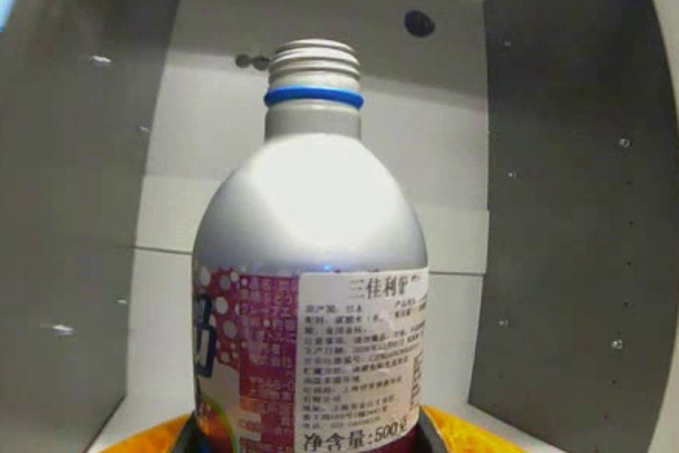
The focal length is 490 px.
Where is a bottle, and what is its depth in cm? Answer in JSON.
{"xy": [307, 241], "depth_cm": 10.2}
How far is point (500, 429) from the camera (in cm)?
36.2
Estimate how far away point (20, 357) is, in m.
0.179
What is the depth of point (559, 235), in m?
0.347
